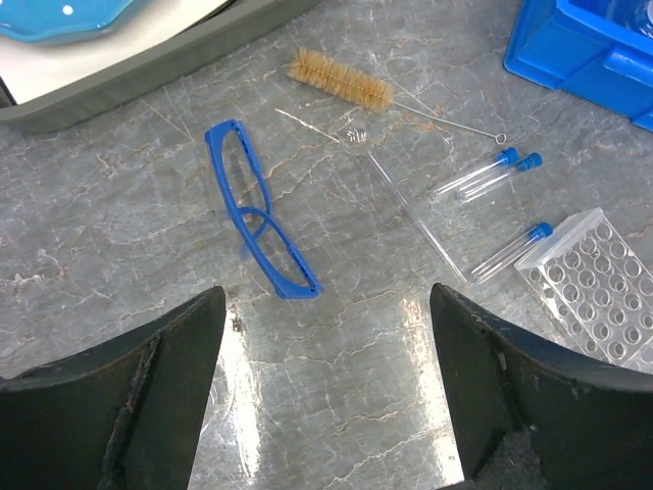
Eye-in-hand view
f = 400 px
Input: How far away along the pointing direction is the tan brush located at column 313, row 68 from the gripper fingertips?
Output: Still 0.244m.
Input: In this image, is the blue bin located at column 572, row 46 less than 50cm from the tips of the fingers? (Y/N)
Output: Y
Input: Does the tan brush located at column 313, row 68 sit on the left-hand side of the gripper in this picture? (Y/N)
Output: Y
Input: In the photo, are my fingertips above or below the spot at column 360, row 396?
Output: In the photo, the fingertips are above the spot at column 360, row 396.
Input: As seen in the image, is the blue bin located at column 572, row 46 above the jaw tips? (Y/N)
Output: Y.
